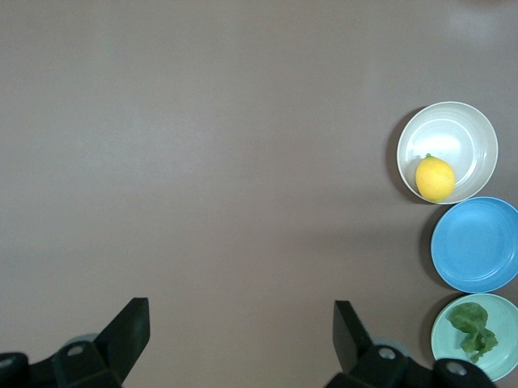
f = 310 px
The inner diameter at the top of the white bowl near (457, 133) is 18 cm.
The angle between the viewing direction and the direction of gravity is 5°.
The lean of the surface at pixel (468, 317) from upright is 79°.
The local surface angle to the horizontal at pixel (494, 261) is 1°.
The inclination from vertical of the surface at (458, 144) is 88°.
